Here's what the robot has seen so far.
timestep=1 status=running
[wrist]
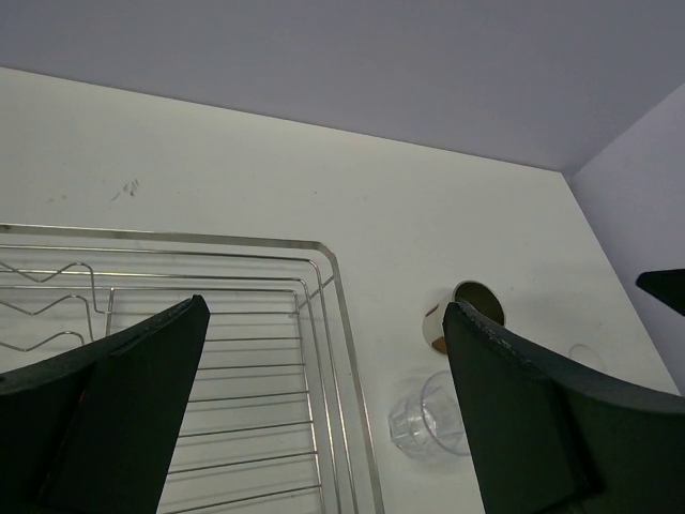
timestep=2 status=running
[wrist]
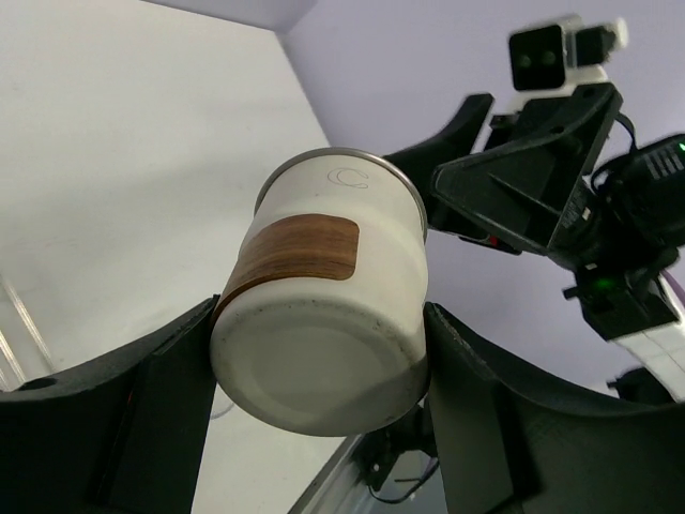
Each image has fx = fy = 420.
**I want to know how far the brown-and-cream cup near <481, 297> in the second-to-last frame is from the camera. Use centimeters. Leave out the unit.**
53.5

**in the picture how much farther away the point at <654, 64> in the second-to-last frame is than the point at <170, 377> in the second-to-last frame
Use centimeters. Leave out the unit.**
59.0

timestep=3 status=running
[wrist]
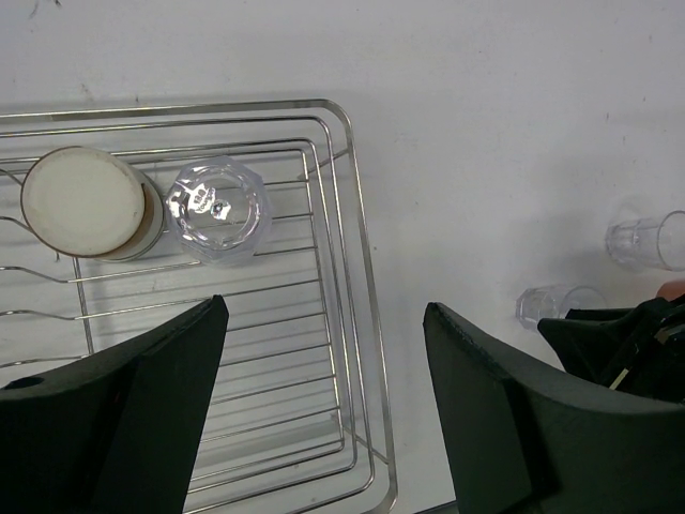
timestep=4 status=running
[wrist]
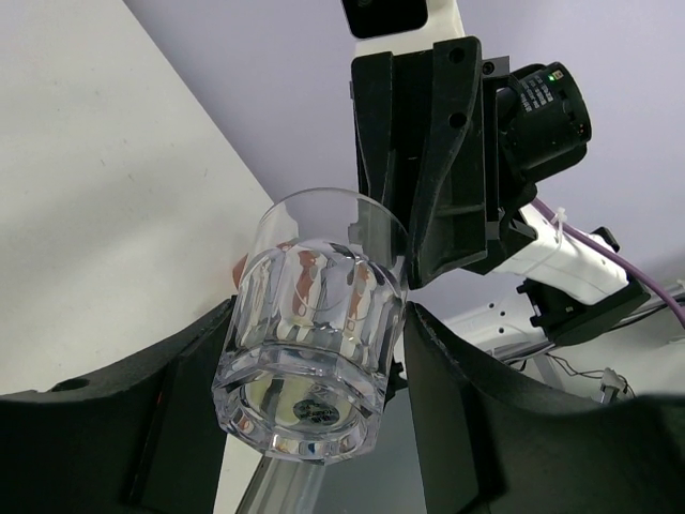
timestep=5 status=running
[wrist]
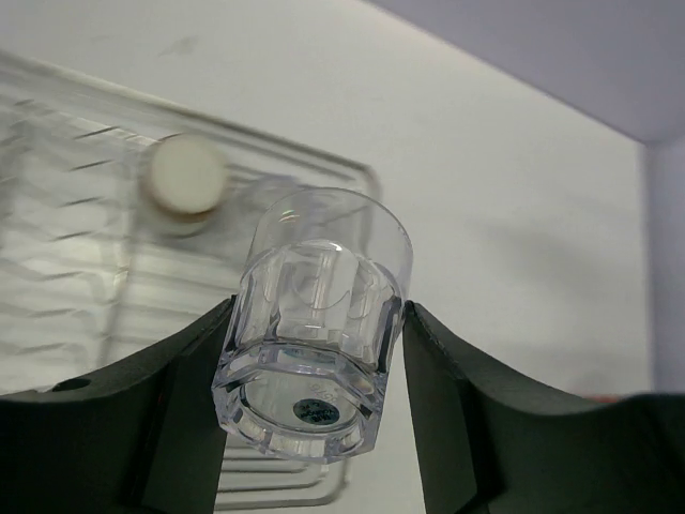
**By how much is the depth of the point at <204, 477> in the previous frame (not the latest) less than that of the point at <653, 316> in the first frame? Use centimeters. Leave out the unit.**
67.4

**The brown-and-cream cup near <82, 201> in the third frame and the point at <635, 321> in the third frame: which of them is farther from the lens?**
point at <635, 321> in the third frame

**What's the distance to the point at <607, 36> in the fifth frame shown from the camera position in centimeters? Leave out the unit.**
59.9

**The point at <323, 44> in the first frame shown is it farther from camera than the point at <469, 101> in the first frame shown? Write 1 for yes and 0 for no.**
0

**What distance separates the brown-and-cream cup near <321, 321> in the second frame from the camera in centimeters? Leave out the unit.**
10.5

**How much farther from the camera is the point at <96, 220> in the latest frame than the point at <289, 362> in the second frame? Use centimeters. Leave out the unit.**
29.1

